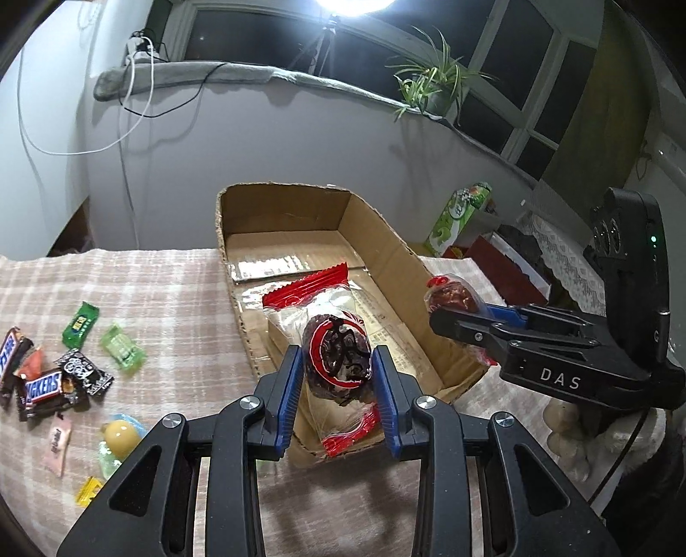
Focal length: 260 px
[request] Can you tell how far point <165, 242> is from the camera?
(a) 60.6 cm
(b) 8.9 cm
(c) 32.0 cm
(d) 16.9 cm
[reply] a
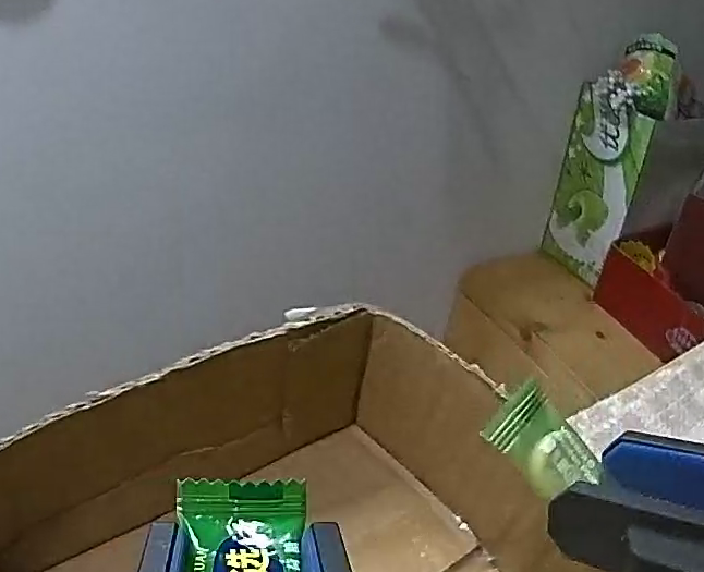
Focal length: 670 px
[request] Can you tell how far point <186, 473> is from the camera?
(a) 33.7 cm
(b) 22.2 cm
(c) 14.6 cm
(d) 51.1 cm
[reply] b
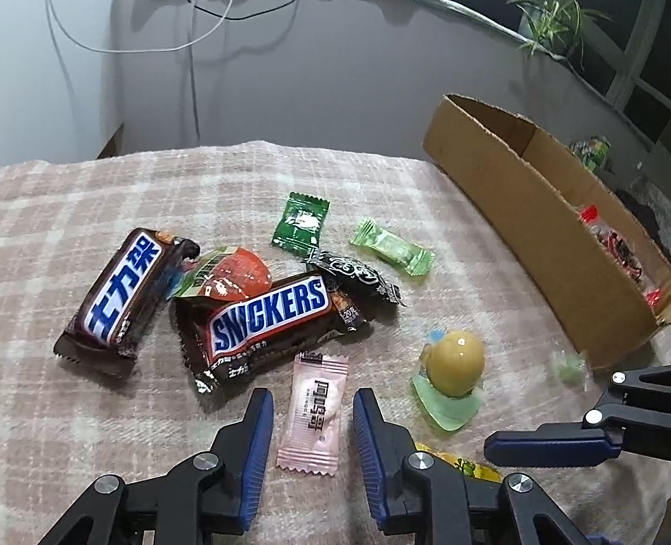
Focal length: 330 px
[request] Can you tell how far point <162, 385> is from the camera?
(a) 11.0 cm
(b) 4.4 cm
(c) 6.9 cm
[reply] a
